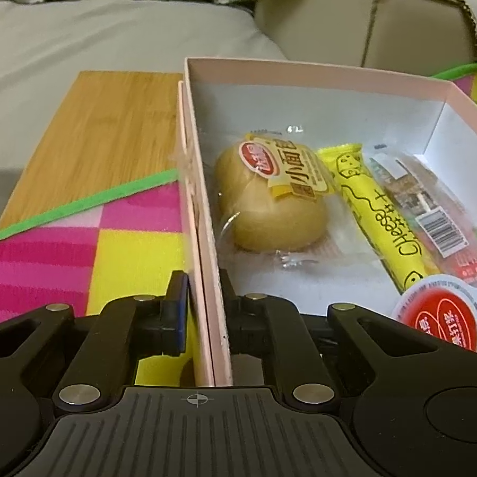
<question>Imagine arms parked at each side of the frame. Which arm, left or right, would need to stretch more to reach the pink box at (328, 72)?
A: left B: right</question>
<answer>A</answer>
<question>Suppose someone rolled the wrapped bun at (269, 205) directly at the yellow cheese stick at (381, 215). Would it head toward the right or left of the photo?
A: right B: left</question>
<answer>A</answer>
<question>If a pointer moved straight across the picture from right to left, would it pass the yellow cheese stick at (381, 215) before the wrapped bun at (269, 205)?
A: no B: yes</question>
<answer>B</answer>
